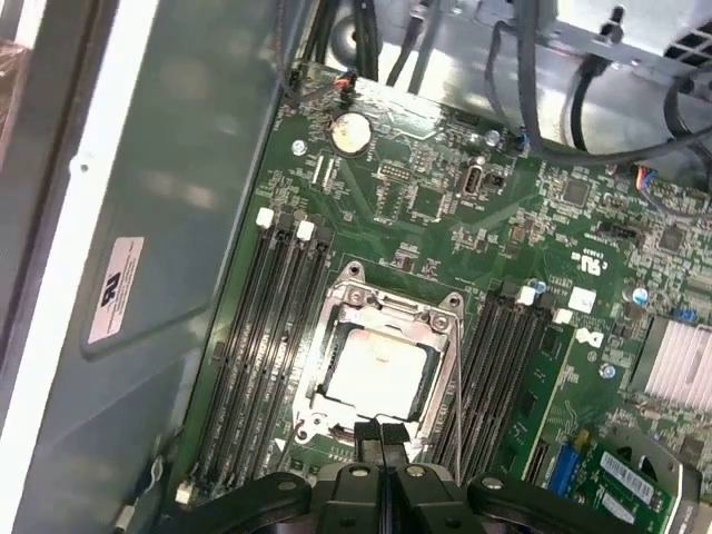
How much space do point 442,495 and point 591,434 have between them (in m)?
0.176

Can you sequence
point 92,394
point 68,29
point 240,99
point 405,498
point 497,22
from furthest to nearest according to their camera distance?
point 497,22 → point 240,99 → point 92,394 → point 405,498 → point 68,29

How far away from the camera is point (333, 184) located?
0.765ft

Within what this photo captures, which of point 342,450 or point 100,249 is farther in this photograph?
point 342,450

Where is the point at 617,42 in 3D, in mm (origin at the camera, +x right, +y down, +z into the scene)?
(91, -80, 151)

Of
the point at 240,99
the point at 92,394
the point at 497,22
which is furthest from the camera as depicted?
the point at 497,22

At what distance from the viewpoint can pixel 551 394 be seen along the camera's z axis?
0.687 feet

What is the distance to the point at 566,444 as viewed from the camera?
244 mm

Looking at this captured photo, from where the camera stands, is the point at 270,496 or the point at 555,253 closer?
the point at 270,496

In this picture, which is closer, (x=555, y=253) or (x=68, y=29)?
(x=68, y=29)

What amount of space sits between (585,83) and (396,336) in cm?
17.0

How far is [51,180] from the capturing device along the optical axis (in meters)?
0.083

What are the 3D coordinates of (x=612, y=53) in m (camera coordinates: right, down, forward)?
(0.093, -0.079, 0.158)

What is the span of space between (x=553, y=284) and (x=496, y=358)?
0.051 meters

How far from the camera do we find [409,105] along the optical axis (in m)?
0.231

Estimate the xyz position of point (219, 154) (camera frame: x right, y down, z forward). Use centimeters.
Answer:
(-5.4, -4.7, 17.4)

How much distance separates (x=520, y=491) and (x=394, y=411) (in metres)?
0.133

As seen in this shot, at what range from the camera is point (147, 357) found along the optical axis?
0.166 meters

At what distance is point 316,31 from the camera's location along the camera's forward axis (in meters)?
0.241

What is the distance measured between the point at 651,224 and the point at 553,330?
84mm

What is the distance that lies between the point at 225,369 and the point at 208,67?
155 mm

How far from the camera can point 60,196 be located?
3.30 inches

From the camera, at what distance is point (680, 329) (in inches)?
9.06
